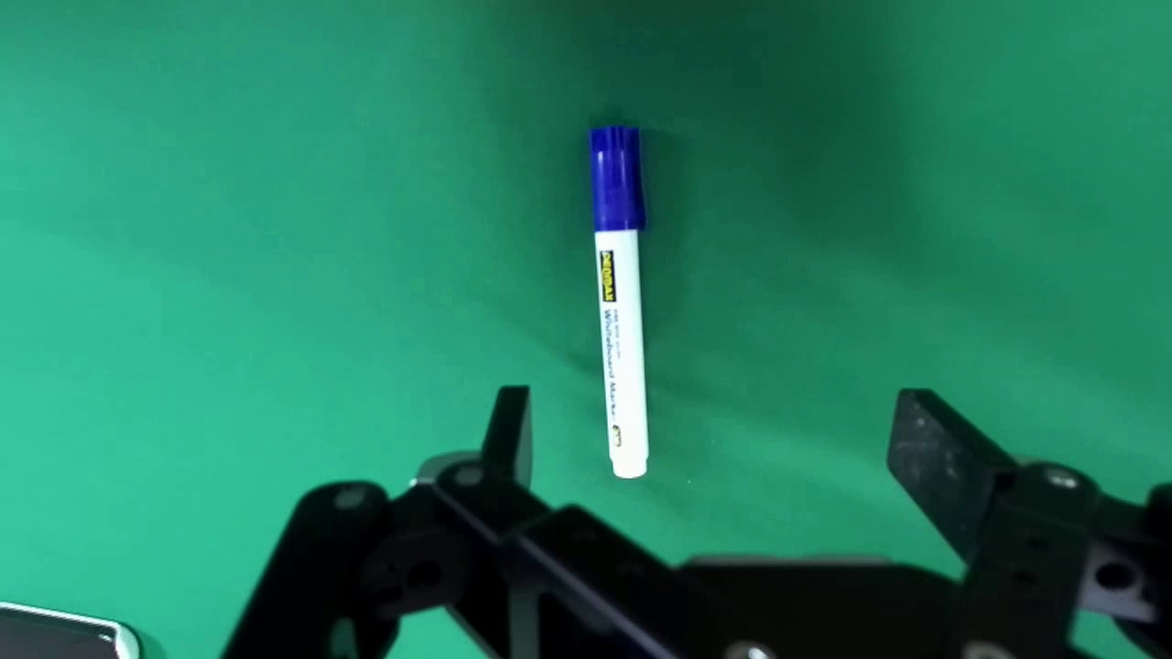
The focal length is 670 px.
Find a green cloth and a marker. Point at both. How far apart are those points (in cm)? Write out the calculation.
Green cloth: at (298, 264), depth ≈ 26.4 cm
Marker: at (620, 221), depth ≈ 24.4 cm
Offset in the image plane ≈ 12.6 cm
Depth offset = 26.4 − 24.4 = 2.0 cm
Total distance = √(offset in the image plane² + depth offset²) = √(12.6² + 2.0²) = 12.8 cm
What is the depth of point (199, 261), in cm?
26.5
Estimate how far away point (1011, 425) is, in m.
0.267
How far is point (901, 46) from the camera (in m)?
0.241
